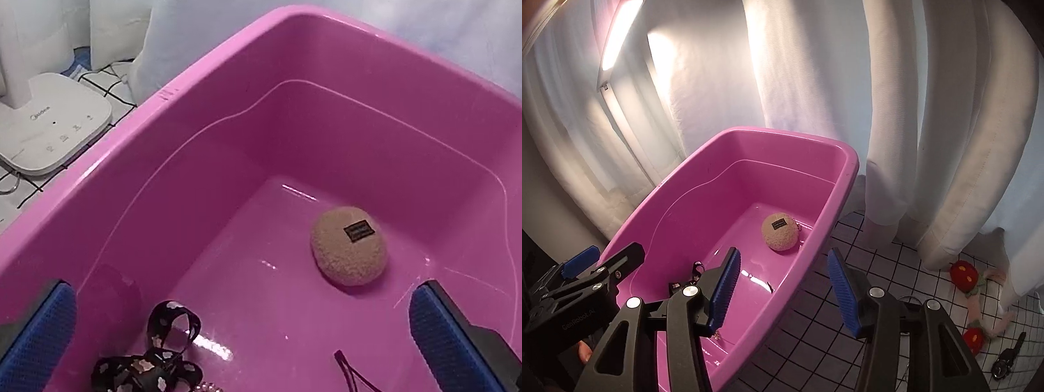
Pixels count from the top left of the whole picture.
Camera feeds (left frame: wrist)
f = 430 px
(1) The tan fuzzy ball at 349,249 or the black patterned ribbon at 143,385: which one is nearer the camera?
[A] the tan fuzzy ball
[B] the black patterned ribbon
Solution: B
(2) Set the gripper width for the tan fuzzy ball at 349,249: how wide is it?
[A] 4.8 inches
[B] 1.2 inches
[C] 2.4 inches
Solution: C
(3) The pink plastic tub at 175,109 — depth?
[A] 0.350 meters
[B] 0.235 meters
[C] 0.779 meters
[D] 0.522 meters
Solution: B
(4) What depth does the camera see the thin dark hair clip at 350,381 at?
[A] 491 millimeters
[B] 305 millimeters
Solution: B
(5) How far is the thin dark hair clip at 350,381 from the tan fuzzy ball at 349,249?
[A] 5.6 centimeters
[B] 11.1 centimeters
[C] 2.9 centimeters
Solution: B
